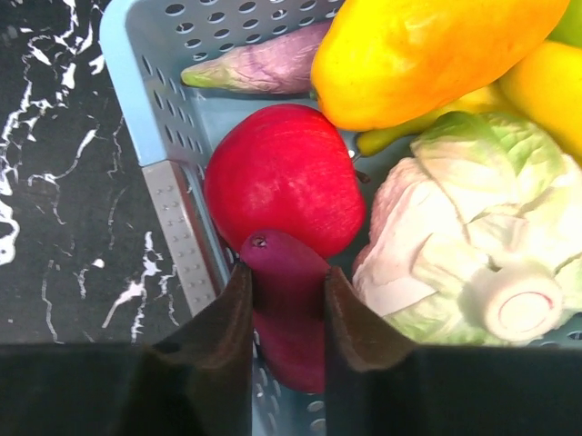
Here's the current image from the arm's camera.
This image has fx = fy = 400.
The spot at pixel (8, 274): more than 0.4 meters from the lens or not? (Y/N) N
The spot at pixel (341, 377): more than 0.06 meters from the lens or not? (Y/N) Y
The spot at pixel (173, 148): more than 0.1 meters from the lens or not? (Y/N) Y
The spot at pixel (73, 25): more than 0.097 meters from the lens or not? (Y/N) Y
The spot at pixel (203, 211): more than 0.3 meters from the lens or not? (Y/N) N
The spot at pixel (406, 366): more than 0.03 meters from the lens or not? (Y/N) Y
